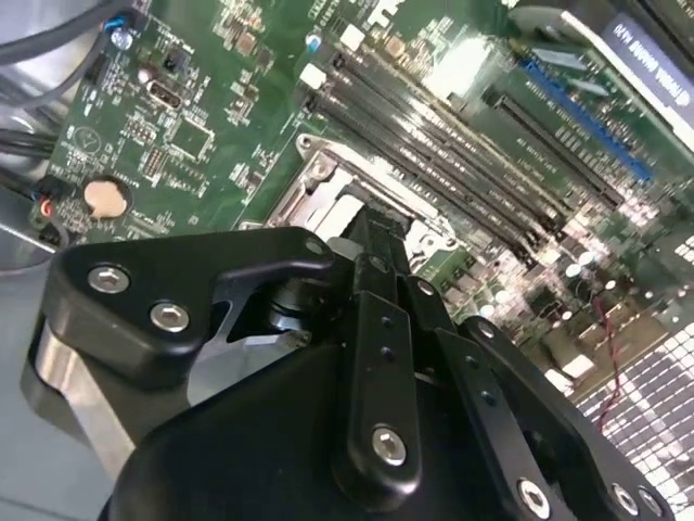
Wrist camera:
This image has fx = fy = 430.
Q1. Let me know whether the spot at pixel (675, 265) is farther from the camera than 300 millimeters.
A1. no

Q2. Say which is nearer to the lens: the spot at pixel (163, 161) or the spot at pixel (416, 368).
A2. the spot at pixel (416, 368)

Q3. What depth would a depth sensor at the camera report for the spot at pixel (369, 228)? Report lengths in mm.
A3. 145 millimeters

